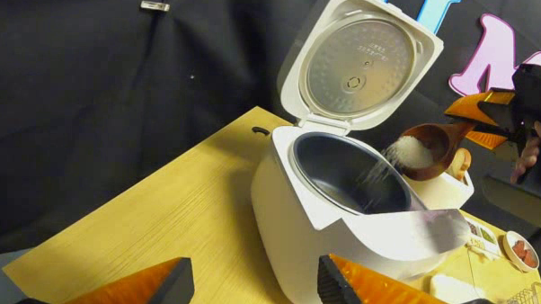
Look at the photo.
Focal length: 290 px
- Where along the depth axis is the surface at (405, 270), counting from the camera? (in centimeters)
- roughly 24.8 cm
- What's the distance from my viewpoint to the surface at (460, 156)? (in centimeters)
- roughly 55.3 cm
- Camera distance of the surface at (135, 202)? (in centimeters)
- roughly 38.3 cm
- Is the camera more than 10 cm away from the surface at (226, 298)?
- yes
